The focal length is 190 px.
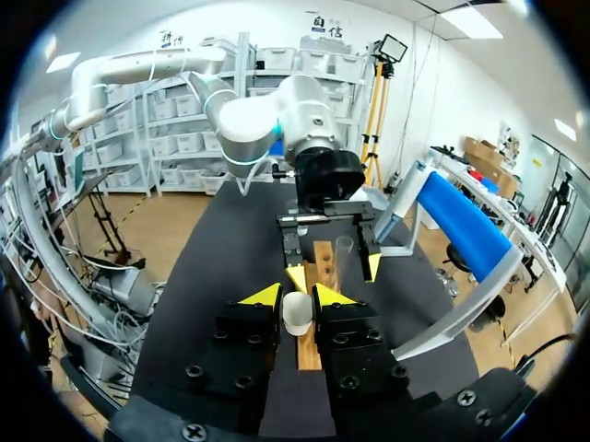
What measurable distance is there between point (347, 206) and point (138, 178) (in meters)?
3.16

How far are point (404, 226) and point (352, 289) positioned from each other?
34.4 cm

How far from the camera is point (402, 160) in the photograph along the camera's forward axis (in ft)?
7.98

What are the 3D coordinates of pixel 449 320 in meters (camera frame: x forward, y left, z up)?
(0.179, -0.210, -0.147)

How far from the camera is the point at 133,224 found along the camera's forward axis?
1574 millimetres

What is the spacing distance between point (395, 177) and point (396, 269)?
237.1 cm

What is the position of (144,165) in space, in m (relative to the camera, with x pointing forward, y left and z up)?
(1.873, 2.008, 0.652)

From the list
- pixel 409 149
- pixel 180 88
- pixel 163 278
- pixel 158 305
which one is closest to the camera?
pixel 158 305

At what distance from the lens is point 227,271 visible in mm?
414

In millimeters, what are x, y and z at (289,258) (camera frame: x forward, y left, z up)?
(225, 12, -50)

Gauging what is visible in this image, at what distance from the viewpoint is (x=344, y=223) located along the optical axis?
603 mm

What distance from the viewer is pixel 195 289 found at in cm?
35.9

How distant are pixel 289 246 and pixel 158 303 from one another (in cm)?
33.7

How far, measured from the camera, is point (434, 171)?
0.30 m

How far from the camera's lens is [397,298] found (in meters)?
0.37

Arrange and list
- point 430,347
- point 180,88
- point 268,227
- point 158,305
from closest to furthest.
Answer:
point 430,347, point 158,305, point 268,227, point 180,88

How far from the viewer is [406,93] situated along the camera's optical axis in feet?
6.13

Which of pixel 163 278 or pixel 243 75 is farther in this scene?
pixel 243 75

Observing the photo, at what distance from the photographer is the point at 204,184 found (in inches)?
74.01

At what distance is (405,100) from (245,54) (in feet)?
6.48

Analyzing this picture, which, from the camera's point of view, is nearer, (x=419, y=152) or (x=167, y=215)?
(x=167, y=215)

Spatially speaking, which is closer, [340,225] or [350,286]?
[350,286]

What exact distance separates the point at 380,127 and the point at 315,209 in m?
2.00
